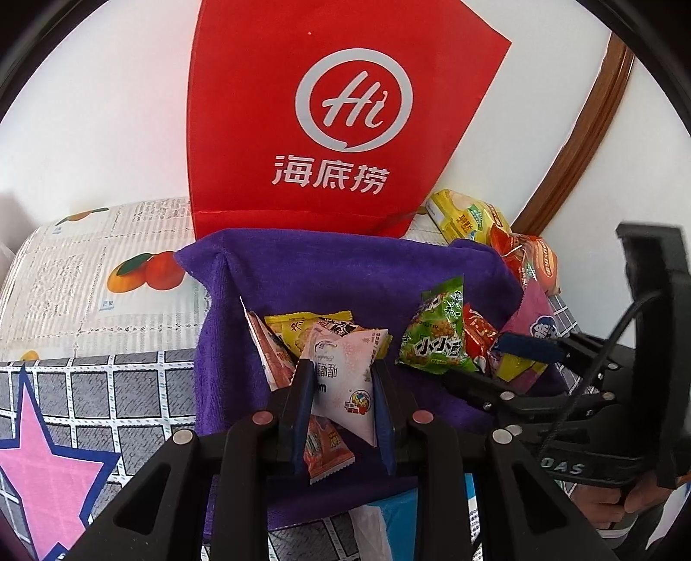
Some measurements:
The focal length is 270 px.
Which one's further back, the spot at (133, 230) or the spot at (470, 214)?
(1) the spot at (133, 230)
(2) the spot at (470, 214)
=> 2
The spot at (144, 403) is how far from the camera?
(1) 19.5 in
(2) 10.1 in
(3) 5.2 in
=> 3
In this picture, how far from the camera is the spot at (319, 84)?
(1) 5.0 in
(2) 19.4 in
(3) 38.0 in
(4) 9.9 in
=> 1
which of the spot at (422, 102) and the spot at (350, 198) does the camera see from farther away
(1) the spot at (350, 198)
(2) the spot at (422, 102)
=> 1
Estimate the real-world distance between the spot at (422, 102) and the spot at (144, 403).
(1) 5.4 in
(2) 11.5 in
=> 2
If you measured straight from the spot at (133, 230) to the spot at (508, 263) with a ruler, what would you get?
(1) 4.3 in
(2) 18.3 in
(3) 11.3 in
(4) 7.0 in
=> 2
What's the straight distance from the spot at (319, 84) over to the spot at (470, 214)?
(1) 11.3 in
(2) 5.7 in
=> 1
